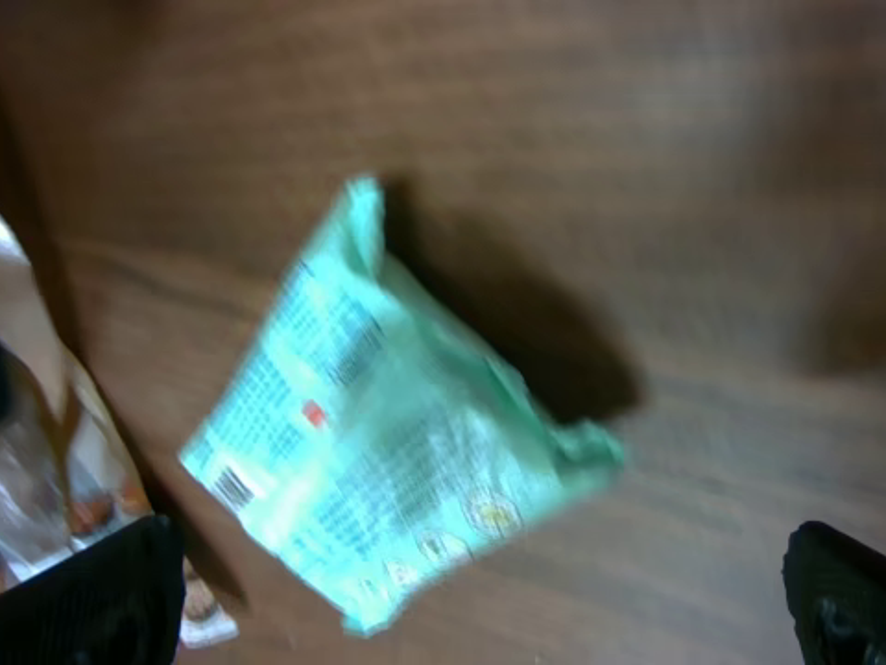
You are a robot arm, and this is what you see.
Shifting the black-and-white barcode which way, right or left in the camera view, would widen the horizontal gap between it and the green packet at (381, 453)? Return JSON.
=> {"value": "left"}
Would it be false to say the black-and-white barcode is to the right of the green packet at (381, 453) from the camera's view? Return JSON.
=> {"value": "yes"}
